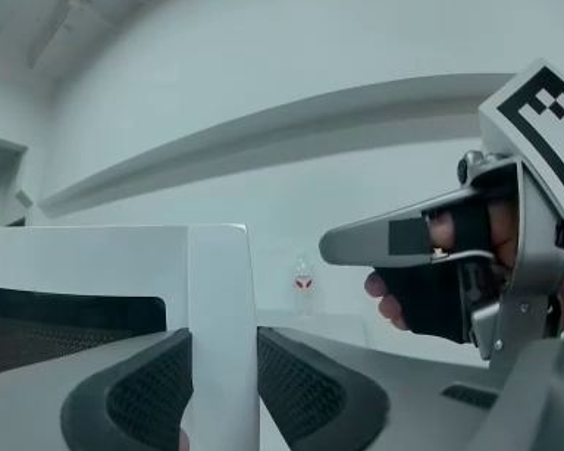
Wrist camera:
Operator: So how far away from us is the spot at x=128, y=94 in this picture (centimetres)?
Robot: 100.4
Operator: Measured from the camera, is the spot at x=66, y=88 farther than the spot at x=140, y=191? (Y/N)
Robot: Y
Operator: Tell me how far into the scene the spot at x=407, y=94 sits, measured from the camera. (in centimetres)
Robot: 70.8
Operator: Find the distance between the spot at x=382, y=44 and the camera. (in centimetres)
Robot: 64.9
